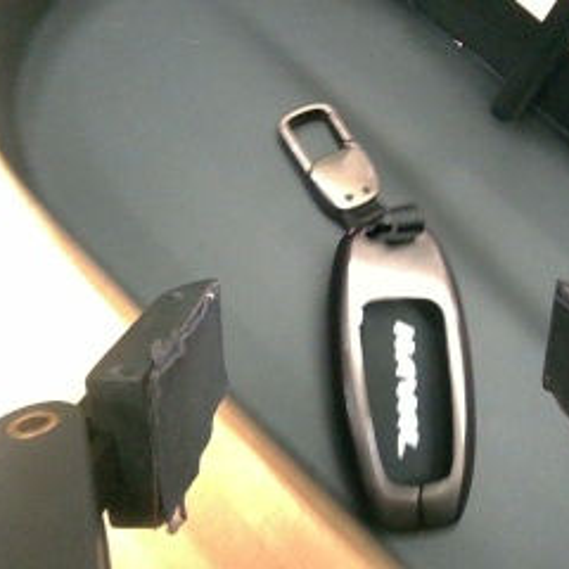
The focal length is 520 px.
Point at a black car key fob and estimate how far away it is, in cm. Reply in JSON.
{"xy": [399, 314], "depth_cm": 15.2}
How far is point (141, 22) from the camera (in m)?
0.189
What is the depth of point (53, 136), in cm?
17.3
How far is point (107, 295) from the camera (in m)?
0.160
